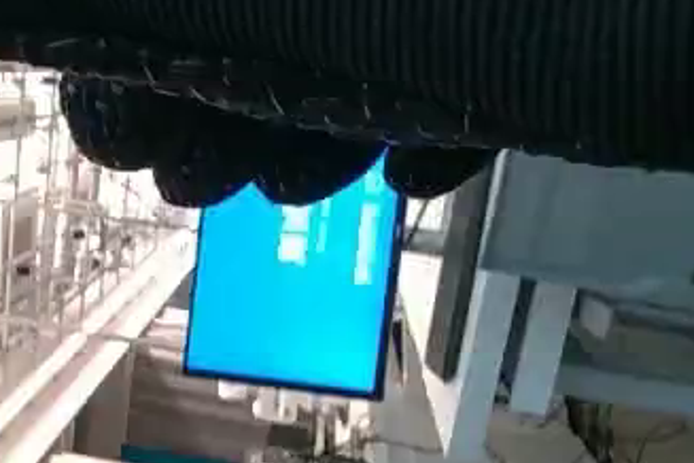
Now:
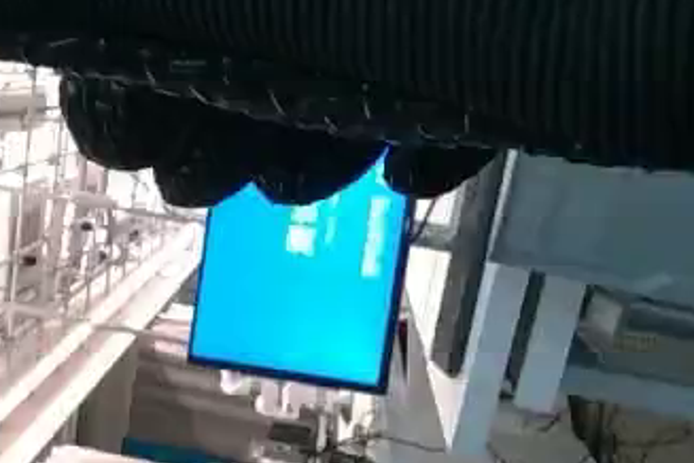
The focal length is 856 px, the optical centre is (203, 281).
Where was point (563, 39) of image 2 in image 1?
on the gripper
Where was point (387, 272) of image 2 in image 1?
[380, 277]
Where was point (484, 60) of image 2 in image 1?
on the gripper
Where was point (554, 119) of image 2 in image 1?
on the gripper
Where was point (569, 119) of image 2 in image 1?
on the gripper
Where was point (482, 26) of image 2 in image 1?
on the gripper
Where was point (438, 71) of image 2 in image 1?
on the gripper
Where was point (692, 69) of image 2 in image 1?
on the gripper
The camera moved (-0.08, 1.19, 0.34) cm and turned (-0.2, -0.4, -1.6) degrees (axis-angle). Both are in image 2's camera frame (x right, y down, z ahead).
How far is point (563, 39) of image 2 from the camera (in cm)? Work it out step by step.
Match in image 1: it moves with the camera, so can't triangulate
Depth by eye: about 5.7 cm
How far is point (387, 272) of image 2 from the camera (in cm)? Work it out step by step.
Match in image 1: (380, 277)
Lens distortion: small
Corrected for the turn = (380, 277) rotated by (0.2, 0.4, 1.6) degrees = (386, 279)
Disparity in y = 279 - 272 = 7 px, too small to triangulate
Depth by eye: about 90.6 cm
